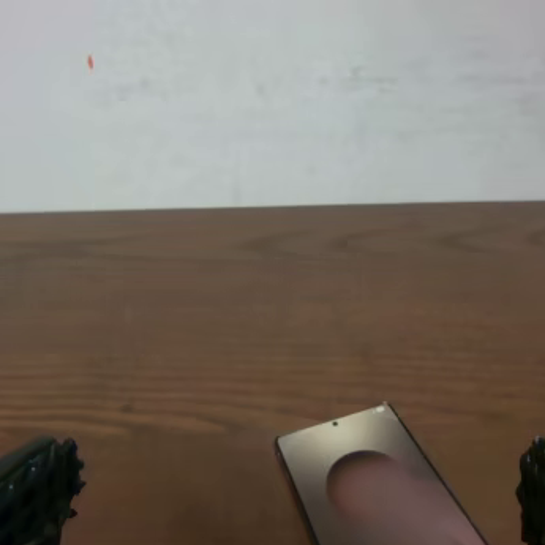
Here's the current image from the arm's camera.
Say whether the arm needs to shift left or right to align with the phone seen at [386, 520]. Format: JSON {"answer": "right"}
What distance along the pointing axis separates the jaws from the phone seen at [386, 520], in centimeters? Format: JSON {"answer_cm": 10.6}
